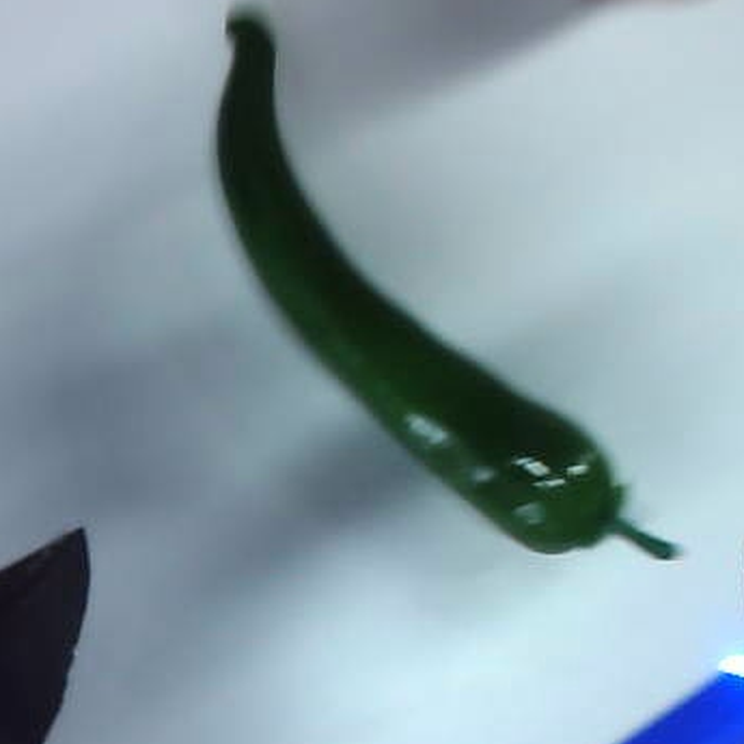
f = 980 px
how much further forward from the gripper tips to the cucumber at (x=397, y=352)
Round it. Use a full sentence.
Along the tool axis, the cucumber at (x=397, y=352) sits beyond the tool tip by 0.10 metres.

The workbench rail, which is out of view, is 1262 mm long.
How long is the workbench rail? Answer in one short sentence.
The workbench rail is 1262 mm long.

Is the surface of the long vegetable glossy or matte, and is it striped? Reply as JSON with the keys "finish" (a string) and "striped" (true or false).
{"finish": "glossy", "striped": false}

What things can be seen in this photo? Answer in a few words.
A green pepper, a dark pointed object, a blue object, a pale surface

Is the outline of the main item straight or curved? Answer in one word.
Curved

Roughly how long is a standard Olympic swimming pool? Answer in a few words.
About 50 metres

